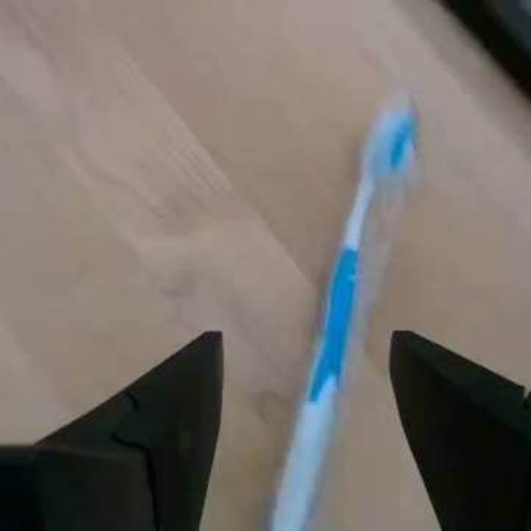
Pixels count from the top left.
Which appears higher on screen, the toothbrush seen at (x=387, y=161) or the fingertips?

the toothbrush seen at (x=387, y=161)

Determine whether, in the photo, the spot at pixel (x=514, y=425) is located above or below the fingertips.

below

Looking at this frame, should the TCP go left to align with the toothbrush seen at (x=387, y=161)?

no

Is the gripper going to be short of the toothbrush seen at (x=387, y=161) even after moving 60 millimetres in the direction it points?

yes

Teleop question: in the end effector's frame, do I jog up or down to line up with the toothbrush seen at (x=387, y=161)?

up

